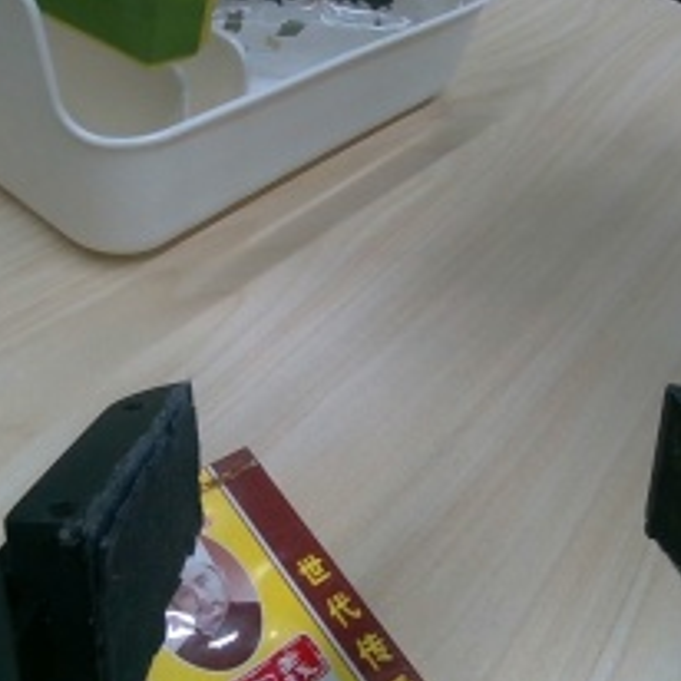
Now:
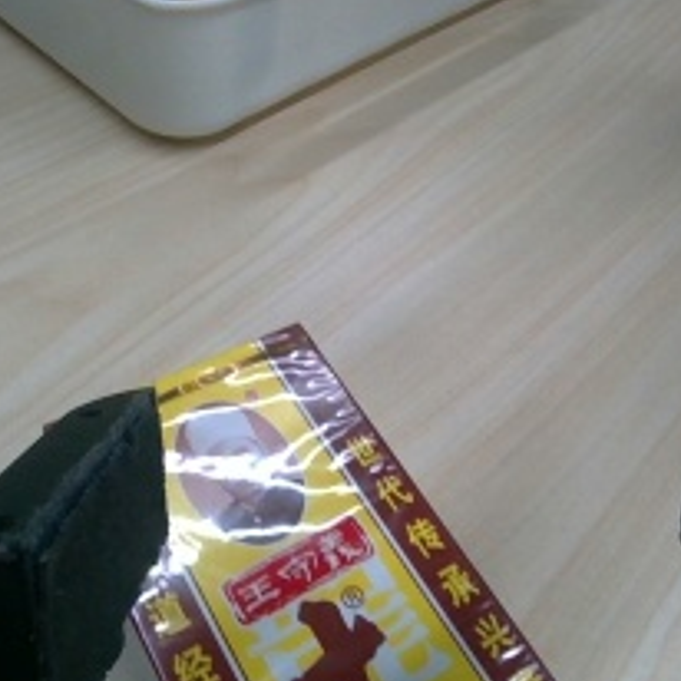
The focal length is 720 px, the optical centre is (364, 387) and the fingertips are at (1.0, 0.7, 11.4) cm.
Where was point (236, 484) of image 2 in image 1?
[196, 612]
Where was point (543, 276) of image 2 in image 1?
[464, 379]
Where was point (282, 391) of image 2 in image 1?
[235, 516]
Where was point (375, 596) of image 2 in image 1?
out of view
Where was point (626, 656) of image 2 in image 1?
out of view
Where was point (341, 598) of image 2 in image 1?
out of view
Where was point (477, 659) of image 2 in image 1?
out of view
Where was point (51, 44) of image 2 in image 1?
out of view
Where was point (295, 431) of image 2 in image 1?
[249, 555]
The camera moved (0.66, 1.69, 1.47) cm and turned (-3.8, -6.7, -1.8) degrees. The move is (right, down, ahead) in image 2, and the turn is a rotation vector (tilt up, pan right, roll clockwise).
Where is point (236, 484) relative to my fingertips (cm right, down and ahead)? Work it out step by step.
Match in image 1: (196, 612)
Lens distortion: small
Corrected for the turn = (196, 612) rotated by (3.8, 6.7, 1.8) degrees = (279, 553)
Disparity in y = 553 - 484 = 69 px
Pixels from centre = 553 - 387 = 166 px
Depth = (focal length × move down - pixels from centre × move ahead) / disparity = (720 × 1.69 - 166 × 1.47) / 69 = (1216.8 - 244.02) / 69 = 972.78 / 69 = 14.1 cm
Right of the camera = (x - centre x) × depth / focal length = (236 - 364) × 14.1 / 720 = -2.5 cm
Down from the camera = (y - centre y) × depth / focal length = (484 - 387) × 14.1 / 720 = 1.9 cm
Offset = (right, down, depth) - fingertips = (-2.5, 1.9, 14.1) - (1.0, 0.7, 11.4) = (-3.5, 1.2, 2.7) cm
If I closed now, would that point be between the fingertips? no
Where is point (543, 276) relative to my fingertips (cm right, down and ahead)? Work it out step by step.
Match in image 1: (464, 379)
Lens distortion: small
Corrected for the turn = (464, 379) rotated by (3.8, 6.7, 1.8) degrees = (553, 335)
Disparity in y = 335 - 276 = 59 px
Pixels from centre = 335 - 387 = -52 px
Depth = (focal length × move down - pixels from centre × move ahead) / disparity = (720 × 1.69 - (-52) × 1.47) / 59 = (1216.8 - (-76.44)) / 59 = 1293.24 / 59 = 21.9 cm
Right of the camera = (x - centre x) × depth / focal length = (543 - 364) × 21.9 / 720 = 5.4 cm
Down from the camera = (y - centre y) × depth / focal length = (276 - 387) × 21.9 / 720 = -3.4 cm
Offset = (right, down, depth) - fingertips = (5.4, -3.4, 21.9) - (1.0, 0.7, 11.4) = (4.4, -4.1, 10.5) cm
If I closed now, would that point be between the fingertips? no
